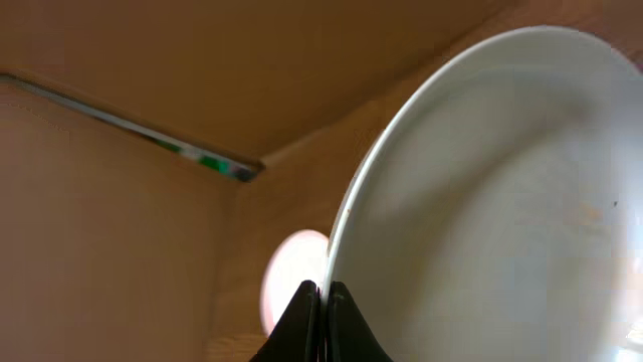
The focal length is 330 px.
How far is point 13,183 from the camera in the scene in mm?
598

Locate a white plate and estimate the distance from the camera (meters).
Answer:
[482, 201], 0.139 meters

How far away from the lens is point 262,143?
2.640 feet

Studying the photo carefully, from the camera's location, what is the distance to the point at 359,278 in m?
0.11

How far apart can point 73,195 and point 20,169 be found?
0.10m

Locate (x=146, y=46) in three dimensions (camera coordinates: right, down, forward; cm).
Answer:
(-29.2, -22.3, 53.3)

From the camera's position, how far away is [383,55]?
529 mm

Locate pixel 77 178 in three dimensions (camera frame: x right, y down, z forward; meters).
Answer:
(-0.509, -0.008, 0.669)

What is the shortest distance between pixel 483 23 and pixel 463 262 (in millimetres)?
453

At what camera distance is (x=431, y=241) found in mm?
130

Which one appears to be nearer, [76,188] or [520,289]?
[520,289]

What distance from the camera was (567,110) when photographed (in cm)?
14.1

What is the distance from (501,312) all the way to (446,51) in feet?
1.49

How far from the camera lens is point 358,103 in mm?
637

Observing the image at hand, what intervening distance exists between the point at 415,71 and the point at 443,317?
478mm

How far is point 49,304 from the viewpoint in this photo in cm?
58.0

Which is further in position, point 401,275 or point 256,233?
point 256,233

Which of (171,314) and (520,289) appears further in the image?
(171,314)
